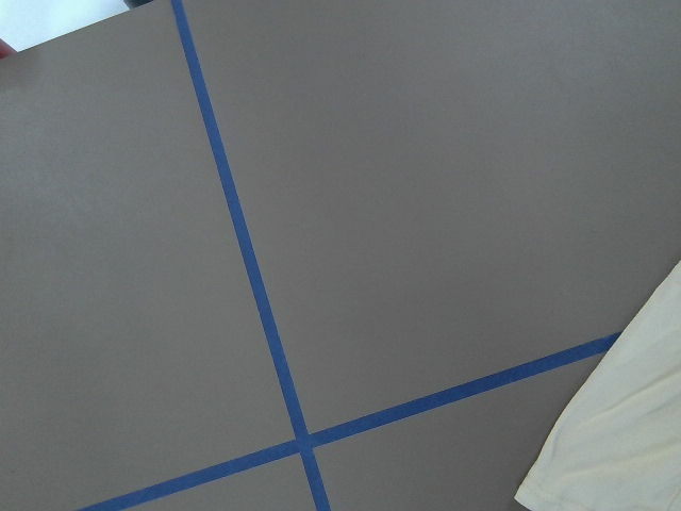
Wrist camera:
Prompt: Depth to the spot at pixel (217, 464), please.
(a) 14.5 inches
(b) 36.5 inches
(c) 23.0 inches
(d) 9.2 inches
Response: a

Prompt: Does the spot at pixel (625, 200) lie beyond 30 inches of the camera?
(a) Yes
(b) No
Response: b

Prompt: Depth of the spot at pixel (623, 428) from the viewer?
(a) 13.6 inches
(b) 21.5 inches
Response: a

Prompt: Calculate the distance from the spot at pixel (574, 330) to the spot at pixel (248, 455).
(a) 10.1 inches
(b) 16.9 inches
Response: a

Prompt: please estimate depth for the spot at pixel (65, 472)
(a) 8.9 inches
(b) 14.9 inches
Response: b

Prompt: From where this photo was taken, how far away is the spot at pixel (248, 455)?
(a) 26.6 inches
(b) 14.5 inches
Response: b

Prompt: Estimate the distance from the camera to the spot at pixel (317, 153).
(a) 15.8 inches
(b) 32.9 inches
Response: a

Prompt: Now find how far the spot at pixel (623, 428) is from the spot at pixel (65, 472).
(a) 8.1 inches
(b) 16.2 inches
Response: b

